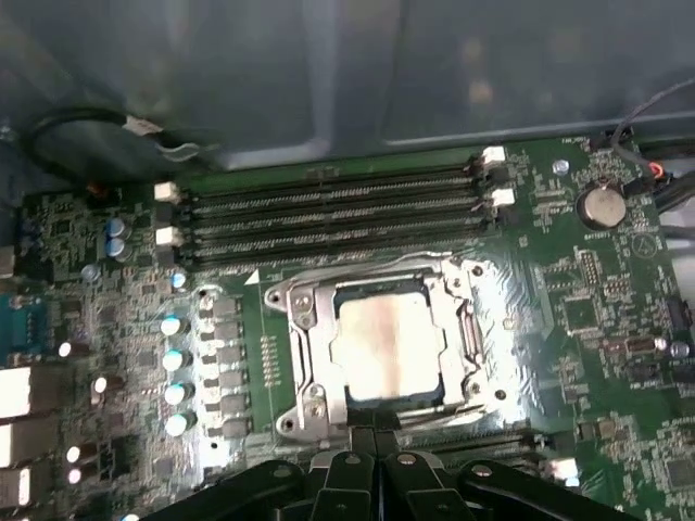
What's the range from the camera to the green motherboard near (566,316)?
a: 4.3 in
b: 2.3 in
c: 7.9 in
c: 7.9 in

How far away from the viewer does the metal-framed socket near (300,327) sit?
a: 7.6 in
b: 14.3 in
a: 7.6 in

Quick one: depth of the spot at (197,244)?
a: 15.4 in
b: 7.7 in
b: 7.7 in

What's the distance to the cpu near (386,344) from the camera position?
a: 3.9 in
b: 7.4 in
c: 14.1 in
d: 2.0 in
b: 7.4 in

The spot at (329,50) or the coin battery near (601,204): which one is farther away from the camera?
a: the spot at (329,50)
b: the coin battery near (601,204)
b: the coin battery near (601,204)

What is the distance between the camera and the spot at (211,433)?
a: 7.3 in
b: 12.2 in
a: 7.3 in

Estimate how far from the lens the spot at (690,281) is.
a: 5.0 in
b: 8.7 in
b: 8.7 in

